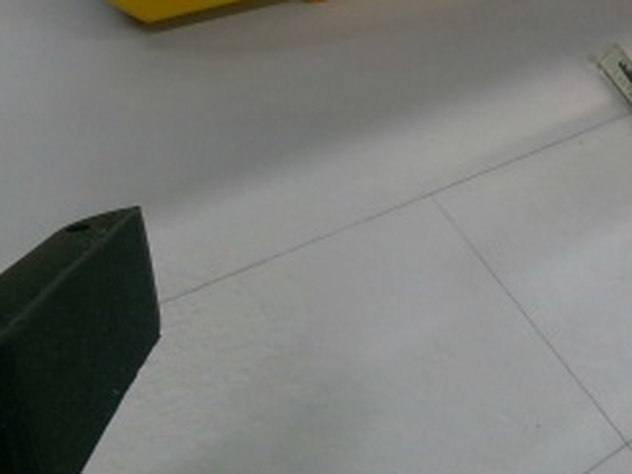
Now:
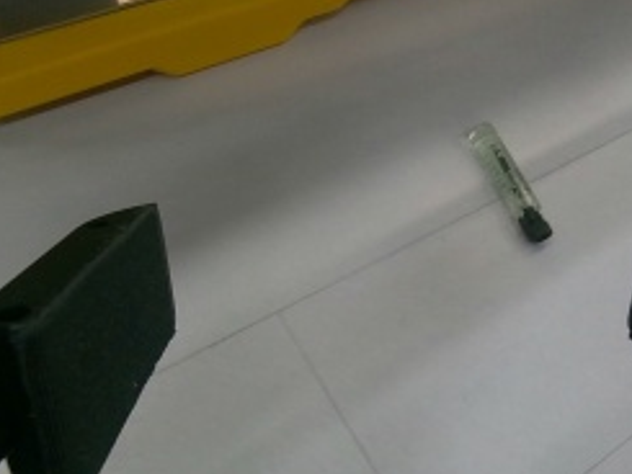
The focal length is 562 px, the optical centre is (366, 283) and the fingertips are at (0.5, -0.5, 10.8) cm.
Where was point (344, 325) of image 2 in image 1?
[495, 209]
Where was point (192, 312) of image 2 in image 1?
[344, 192]
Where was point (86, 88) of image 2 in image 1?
[237, 0]
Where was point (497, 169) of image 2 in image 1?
[627, 83]
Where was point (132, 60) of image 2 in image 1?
out of view
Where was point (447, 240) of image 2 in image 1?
[586, 144]
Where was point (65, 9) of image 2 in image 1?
out of view
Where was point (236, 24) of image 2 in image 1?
out of view
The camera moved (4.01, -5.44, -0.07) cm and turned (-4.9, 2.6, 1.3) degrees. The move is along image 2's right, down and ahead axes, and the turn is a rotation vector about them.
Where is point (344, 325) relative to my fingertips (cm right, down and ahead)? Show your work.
In image 1: (495, 209)
Lens distortion: small
With the camera's turn undone = (495, 209) rotated by (4.9, -2.6, -1.3) degrees = (468, 158)
Shift in y = 158 - 325 = -167 px
Pixels from centre = 158 - 283 = -125 px
Depth = (focal length × move down - pixels from centre × move ahead) / shift = (562 × (-5.44) - (-125) × (-0.07)) / (-167) = (-3057.28 - 8.75) / (-167) = -3066.03 / (-167) = 18.4 cm
Right of the camera = (x - centre x) × depth / focal length = (344 - 366) × 18.4 / 562 = -0.7 cm
Down from the camera = (y - centre y) × depth / focal length = (325 - 283) × 18.4 / 562 = 1.4 cm
From the fingertips = (right, down, depth) - fingertips = (-0.7, 1.4, 18.4) - (0.5, -0.5, 10.8) = (-1.2, 1.9, 7.6) cm
Is that point where the fingertips would close? no
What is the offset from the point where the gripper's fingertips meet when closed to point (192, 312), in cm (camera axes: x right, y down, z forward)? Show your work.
In image 1: (344, 192)
Lens distortion: small
With the camera's turn undone = (344, 192) rotated by (4.9, -2.6, -1.3) degrees = (315, 142)
Shift in y = 142 - 312 = -170 px
Pixels from centre = 142 - 283 = -141 px
Depth = (focal length × move down - pixels from centre × move ahead) / shift = (562 × (-5.44) - (-141) × (-0.07)) / (-170) = (-3057.28 - 9.87) / (-170) = -3067.15 / (-170) = 18.0 cm
Right of the camera = (x - centre x) × depth / focal length = (192 - 366) × 18.0 / 562 = -5.6 cm
Down from the camera = (y - centre y) × depth / focal length = (312 - 283) × 18.0 / 562 = 0.9 cm
From the fingertips = (right, down, depth) - fingertips = (-5.6, 0.9, 18.0) - (0.5, -0.5, 10.8) = (-6.1, 1.4, 7.2) cm
Is that point where the fingertips would close? no
